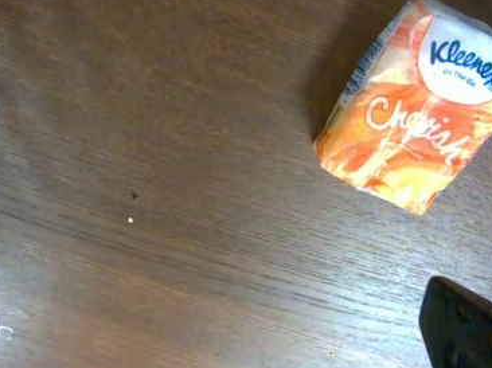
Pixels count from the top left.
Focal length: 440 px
**What's the packet's width?
A) 2.8 cm B) 7.6 cm C) 4.6 cm**
B

**From where this photo was taken, how far away is the packet?
A) 15.9 cm B) 55.2 cm C) 29.6 cm D) 8.5 cm**
A

